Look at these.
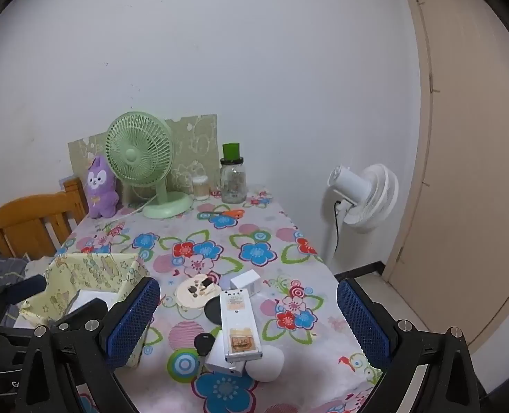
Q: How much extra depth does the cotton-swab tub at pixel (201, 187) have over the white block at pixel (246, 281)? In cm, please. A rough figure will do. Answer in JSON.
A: {"result_cm": 38}
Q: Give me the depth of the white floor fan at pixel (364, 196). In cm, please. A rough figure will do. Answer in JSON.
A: {"result_cm": 73}
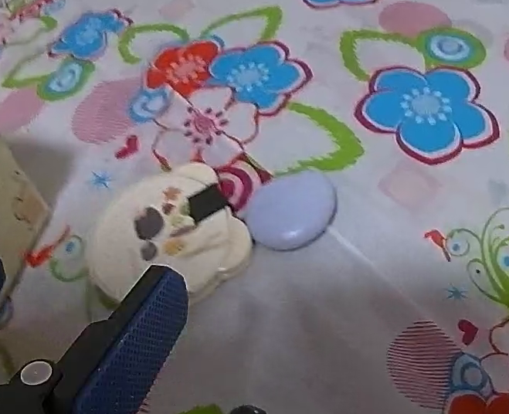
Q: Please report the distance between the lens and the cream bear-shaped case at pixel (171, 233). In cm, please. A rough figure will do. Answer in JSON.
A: {"result_cm": 22}
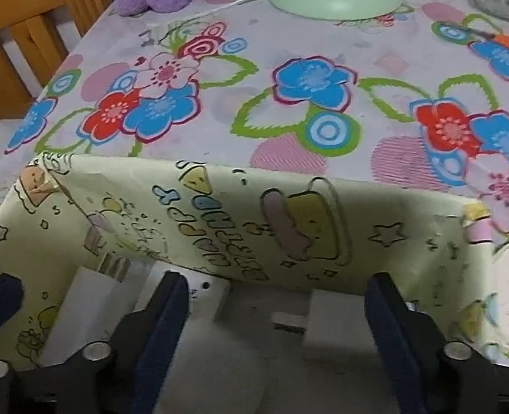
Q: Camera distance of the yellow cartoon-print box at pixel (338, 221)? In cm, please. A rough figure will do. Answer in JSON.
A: {"result_cm": 13}
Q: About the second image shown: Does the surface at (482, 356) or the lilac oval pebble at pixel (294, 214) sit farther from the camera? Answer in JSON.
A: {"result": "lilac oval pebble at pixel (294, 214)"}
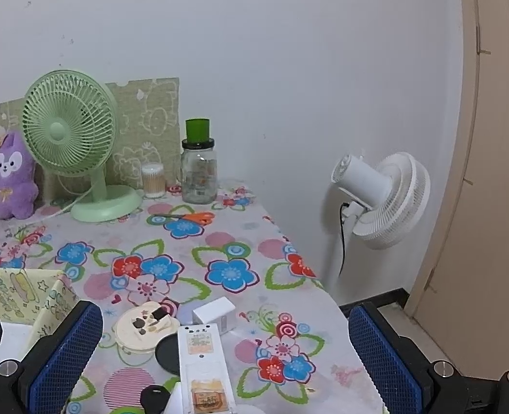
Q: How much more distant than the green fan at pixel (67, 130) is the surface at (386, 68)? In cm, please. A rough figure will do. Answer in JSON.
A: {"result_cm": 38}
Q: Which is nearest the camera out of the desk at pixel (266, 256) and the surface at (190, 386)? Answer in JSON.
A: {"result": "surface at (190, 386)"}
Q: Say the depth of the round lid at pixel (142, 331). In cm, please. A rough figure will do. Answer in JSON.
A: {"result_cm": 32}
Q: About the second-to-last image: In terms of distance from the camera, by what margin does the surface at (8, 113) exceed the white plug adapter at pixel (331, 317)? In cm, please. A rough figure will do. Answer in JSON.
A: {"result_cm": 56}
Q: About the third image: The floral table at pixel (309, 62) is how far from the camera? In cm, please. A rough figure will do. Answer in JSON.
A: {"result_cm": 31}
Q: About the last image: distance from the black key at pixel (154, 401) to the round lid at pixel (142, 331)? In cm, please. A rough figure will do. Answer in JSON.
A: {"result_cm": 10}
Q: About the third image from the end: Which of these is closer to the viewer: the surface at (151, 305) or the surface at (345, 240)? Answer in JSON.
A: {"result": "surface at (151, 305)"}
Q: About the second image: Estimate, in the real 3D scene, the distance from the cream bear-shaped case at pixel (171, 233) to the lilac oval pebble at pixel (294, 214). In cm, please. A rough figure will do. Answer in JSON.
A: {"result_cm": 6}
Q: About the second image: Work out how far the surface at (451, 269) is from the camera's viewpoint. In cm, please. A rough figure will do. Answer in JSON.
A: {"result_cm": 19}
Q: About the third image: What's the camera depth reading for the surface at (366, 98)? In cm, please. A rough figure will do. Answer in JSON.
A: {"result_cm": 28}
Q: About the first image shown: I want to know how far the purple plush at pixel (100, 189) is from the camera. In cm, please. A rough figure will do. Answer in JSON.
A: {"result_cm": 58}
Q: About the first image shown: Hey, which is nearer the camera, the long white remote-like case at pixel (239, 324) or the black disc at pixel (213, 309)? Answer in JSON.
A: {"result": "long white remote-like case"}
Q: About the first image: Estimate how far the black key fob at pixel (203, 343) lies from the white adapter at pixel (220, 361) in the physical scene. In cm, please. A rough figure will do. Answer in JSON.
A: {"result_cm": 5}
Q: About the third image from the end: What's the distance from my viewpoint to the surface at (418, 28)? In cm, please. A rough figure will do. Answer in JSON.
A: {"result_cm": 30}
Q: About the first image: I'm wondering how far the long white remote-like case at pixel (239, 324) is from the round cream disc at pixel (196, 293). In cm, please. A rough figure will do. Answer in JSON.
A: {"result_cm": 12}
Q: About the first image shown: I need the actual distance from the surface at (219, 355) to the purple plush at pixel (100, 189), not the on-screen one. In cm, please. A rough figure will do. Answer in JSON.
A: {"result_cm": 65}
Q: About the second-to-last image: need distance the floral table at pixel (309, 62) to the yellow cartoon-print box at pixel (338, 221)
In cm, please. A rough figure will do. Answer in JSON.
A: {"result_cm": 23}
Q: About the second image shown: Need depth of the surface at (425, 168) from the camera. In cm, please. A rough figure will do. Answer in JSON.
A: {"result_cm": 23}
